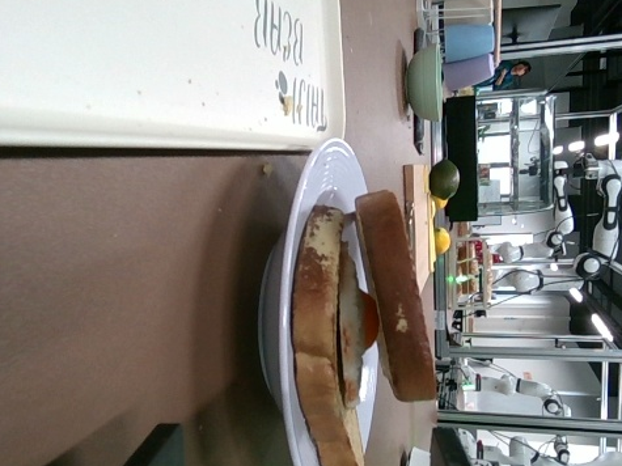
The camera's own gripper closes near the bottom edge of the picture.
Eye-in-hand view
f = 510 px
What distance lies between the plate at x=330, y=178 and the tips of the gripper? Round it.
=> approx 18 cm
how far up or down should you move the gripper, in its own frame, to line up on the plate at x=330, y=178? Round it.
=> 10 cm up
